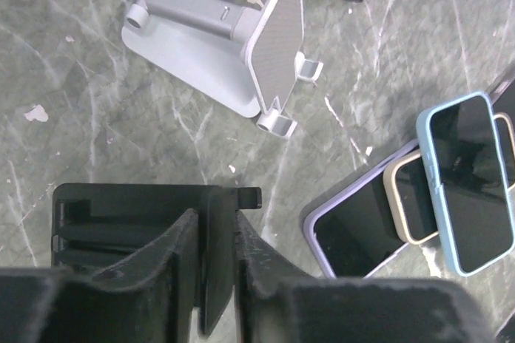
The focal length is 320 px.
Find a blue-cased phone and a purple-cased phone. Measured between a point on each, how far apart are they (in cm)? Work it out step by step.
Blue-cased phone: pixel (456, 131), depth ~ 26.1 cm
Purple-cased phone: pixel (350, 190), depth ~ 26.2 cm
Difference across the image ~ 10.1 cm
Depth difference = 26.2 - 26.1 = 0.1 cm
Total distance = sqrt(difference across the image**2 + depth difference**2) = sqrt(10.1**2 + 0.1**2) = 10.1 cm
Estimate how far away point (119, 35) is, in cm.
21.6
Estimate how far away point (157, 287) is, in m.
0.077
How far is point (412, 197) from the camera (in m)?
0.266
